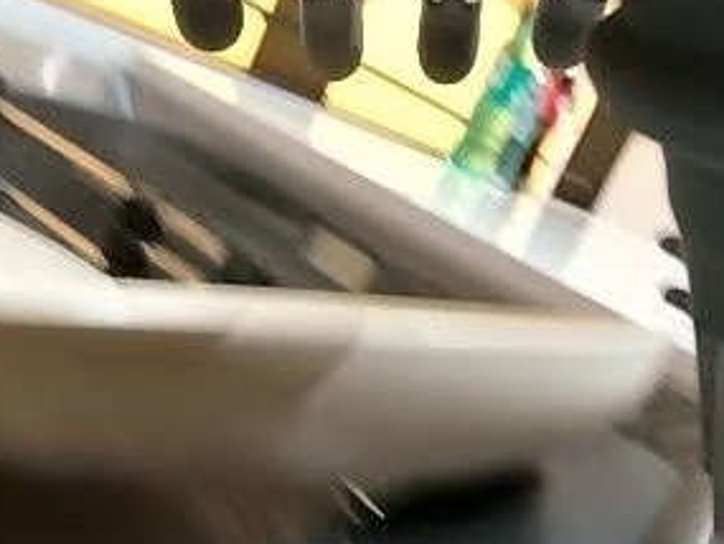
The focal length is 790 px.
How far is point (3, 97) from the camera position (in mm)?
441

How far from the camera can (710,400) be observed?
87 millimetres

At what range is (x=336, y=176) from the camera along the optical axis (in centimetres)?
47.4

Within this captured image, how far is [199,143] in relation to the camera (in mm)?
531

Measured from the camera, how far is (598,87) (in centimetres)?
7.2

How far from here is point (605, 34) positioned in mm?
70

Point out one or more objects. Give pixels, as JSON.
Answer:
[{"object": "plate", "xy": [46, 369]}]

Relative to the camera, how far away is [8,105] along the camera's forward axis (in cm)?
43.8
